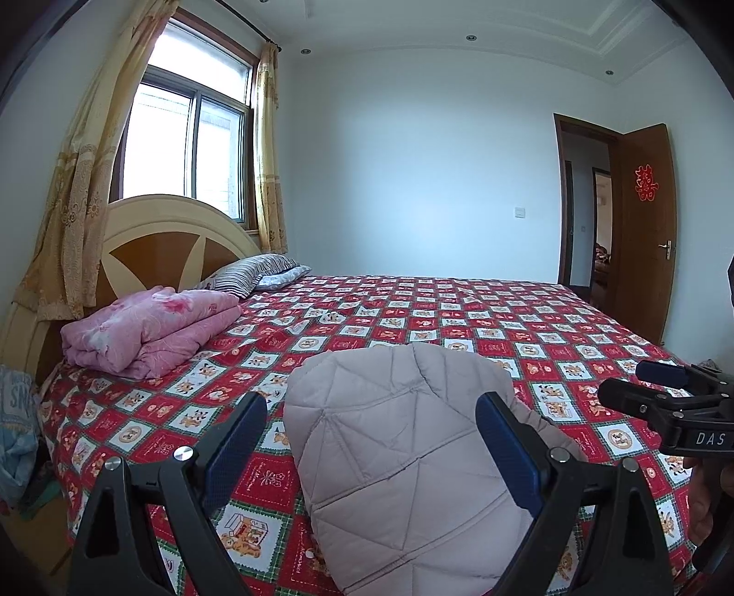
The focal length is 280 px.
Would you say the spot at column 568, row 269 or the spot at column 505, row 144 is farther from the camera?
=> spot at column 568, row 269
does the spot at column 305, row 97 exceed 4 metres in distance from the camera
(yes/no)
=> no
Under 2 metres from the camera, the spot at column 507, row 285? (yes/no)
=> yes
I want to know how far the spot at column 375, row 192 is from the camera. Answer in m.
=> 2.28
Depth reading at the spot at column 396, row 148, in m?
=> 2.15
